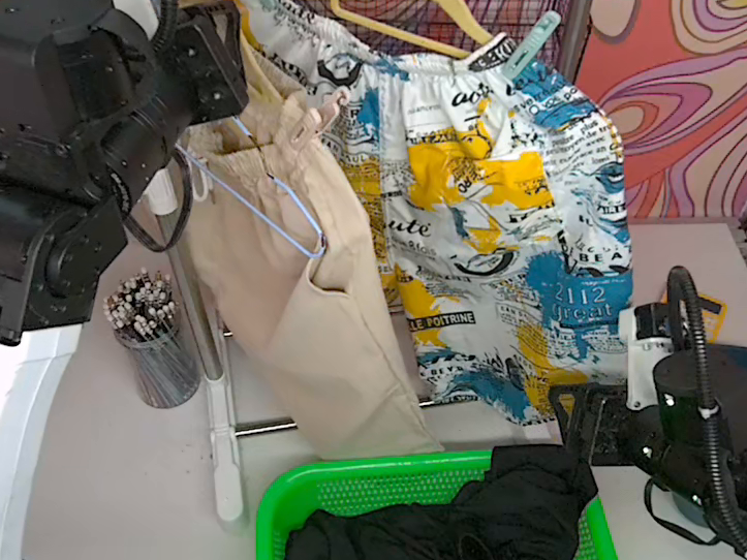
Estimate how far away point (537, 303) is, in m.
0.796
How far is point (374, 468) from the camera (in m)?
0.846
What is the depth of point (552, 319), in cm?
77.1
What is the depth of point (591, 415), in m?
0.656
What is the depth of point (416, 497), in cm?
88.7
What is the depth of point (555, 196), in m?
0.674
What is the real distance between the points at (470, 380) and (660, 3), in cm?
55.1
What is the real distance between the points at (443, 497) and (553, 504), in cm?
14.0
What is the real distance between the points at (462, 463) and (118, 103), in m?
0.595
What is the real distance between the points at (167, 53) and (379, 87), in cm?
26.5
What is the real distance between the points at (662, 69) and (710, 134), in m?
0.156
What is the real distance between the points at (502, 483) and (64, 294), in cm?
58.0
